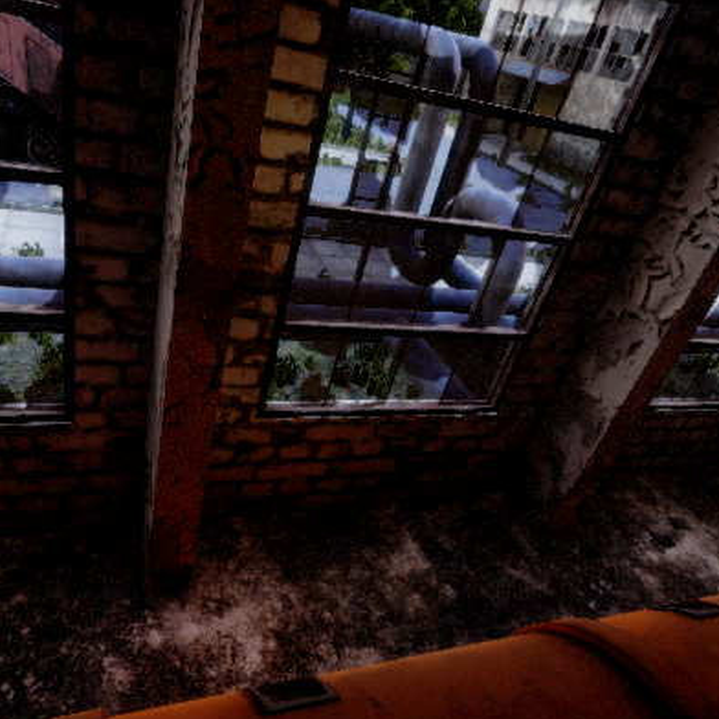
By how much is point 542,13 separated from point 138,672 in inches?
1822

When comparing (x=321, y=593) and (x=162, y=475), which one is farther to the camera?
(x=321, y=593)

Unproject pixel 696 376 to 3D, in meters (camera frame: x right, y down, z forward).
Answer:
(7.81, 0.44, 14.32)

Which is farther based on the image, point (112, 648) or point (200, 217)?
point (112, 648)

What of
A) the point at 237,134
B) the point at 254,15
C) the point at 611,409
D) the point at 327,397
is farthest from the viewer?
the point at 327,397

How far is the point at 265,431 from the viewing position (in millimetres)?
5728

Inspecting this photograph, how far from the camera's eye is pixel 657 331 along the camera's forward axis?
19.4ft

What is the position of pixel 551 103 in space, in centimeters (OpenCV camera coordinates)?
(1227, -1656, 3970)

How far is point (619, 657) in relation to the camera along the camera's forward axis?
342 cm

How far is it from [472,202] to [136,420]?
759cm

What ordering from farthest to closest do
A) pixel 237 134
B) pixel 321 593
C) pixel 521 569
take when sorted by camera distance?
pixel 521 569, pixel 321 593, pixel 237 134

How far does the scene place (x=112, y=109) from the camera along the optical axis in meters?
3.75

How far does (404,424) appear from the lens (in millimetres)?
6402

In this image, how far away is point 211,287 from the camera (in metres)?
3.81

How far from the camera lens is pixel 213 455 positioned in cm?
565

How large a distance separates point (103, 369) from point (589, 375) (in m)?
5.00

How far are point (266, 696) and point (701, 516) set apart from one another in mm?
7662

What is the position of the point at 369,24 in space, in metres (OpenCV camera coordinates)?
(0.18, -8.05, 14.48)

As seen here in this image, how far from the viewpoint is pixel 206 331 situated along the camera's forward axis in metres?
3.98

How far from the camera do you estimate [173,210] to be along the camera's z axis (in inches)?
151

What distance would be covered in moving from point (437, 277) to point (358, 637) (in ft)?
26.3

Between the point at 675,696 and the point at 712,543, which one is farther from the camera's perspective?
the point at 712,543

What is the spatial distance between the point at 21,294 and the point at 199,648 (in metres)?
5.13
